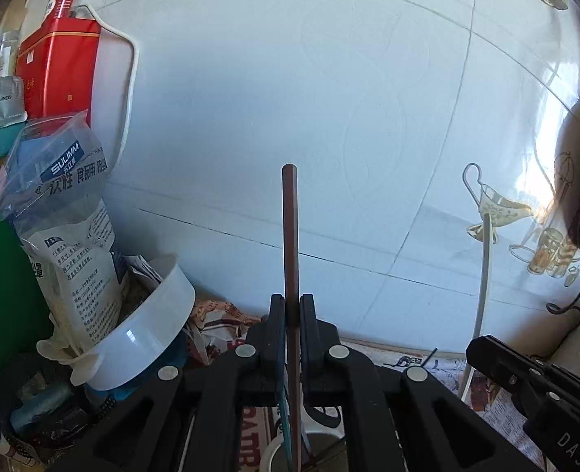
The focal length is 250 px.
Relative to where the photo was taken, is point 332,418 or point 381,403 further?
point 332,418

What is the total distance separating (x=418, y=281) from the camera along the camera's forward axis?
0.281 m

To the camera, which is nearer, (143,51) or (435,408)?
(435,408)

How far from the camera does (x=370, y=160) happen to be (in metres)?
0.223

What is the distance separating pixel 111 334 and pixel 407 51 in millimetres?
344

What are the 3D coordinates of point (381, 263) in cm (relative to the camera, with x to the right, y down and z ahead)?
(10.5, 3.2, 27.7)

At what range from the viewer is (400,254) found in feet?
0.876

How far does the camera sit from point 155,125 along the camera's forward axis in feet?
0.774

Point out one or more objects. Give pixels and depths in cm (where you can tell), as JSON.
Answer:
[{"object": "brown chopstick", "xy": [290, 237]}, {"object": "red tin", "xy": [58, 69]}, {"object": "newspaper", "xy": [497, 410]}, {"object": "tiled wall", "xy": [294, 78], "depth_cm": 19.6}, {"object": "tilted white bowl", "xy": [150, 344], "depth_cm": 17.5}, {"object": "printed plastic bag", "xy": [76, 237]}]

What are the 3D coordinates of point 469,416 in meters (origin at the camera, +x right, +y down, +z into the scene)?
(0.049, 0.049, 0.041)

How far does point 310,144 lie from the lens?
0.742ft

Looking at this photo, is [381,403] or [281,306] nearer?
[381,403]

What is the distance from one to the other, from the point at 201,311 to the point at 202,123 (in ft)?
0.670

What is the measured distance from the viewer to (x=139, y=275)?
0.224m

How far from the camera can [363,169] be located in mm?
229

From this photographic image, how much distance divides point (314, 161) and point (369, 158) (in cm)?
5.3

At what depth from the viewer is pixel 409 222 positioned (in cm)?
24.6

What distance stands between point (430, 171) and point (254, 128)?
0.178m
